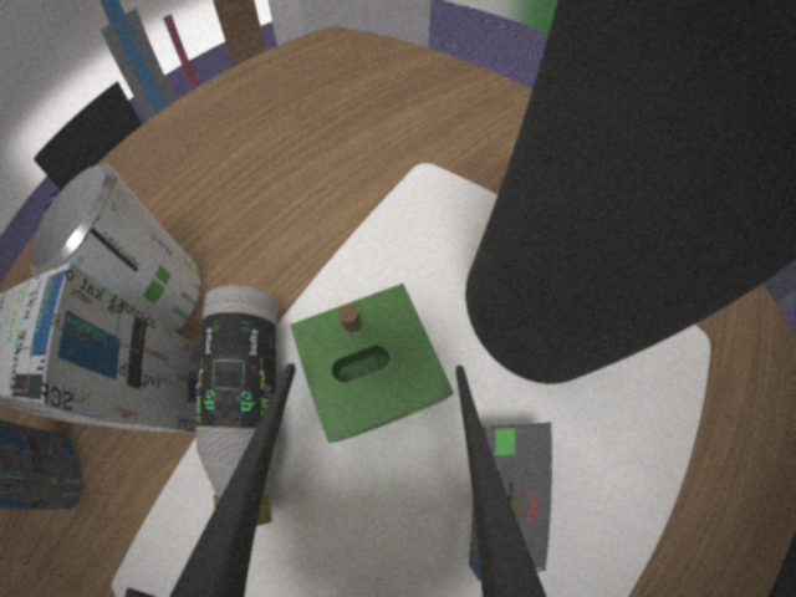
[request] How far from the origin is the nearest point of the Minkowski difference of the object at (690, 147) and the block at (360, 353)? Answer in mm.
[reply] 33
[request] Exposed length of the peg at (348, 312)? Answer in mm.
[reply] 15
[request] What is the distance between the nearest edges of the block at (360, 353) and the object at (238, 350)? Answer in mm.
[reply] 13
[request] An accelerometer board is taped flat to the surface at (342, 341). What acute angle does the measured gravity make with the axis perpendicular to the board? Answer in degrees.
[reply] 0
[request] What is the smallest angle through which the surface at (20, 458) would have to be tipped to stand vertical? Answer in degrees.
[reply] 0
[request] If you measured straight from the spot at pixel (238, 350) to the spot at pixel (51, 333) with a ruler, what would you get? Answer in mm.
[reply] 89
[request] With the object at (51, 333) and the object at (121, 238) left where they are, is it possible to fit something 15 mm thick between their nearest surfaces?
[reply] No.
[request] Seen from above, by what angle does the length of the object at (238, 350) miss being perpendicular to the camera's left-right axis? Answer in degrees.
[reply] 7
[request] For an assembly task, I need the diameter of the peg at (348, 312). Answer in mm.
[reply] 9
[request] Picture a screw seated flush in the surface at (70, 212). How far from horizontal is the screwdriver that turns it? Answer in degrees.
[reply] 90
